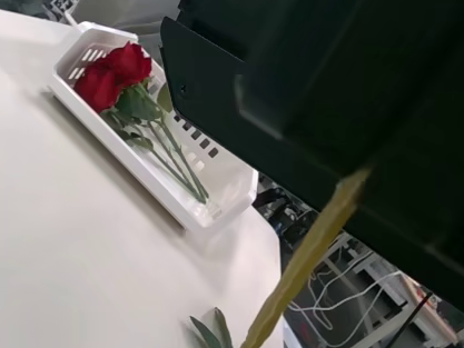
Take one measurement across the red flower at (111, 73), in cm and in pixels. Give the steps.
Actual size ≈ 6.2 cm
Edge pixels: (99, 59), (124, 88)
Size in pixels = √((124 - 99)² + (88 - 59)²) = 38 px
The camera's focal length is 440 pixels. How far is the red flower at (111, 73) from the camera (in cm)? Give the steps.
Depth = focal length · actual size / size in pixels = 440 · 6.2 / 38 = 71.8 cm
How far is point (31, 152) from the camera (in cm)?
51.3
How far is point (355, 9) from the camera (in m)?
0.06
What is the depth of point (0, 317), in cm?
32.3
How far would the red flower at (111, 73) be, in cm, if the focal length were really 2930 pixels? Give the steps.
Depth = focal length · actual size / size in pixels = 2930 · 6.2 / 38 = 478.1 cm
